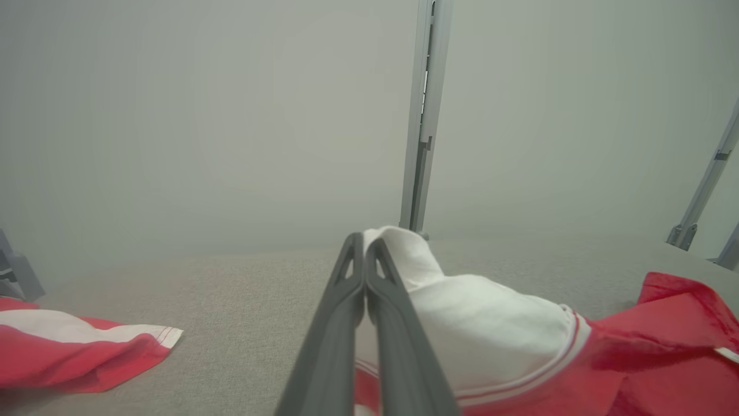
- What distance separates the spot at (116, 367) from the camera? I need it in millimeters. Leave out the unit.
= 225
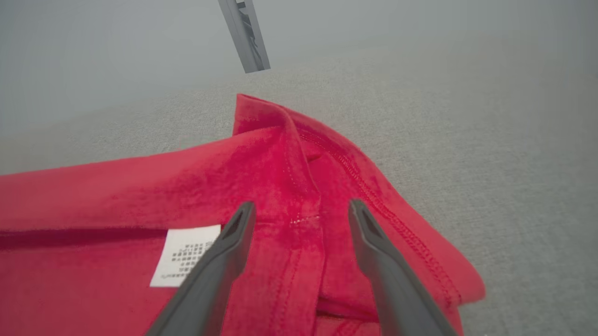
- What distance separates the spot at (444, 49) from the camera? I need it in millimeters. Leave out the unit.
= 284
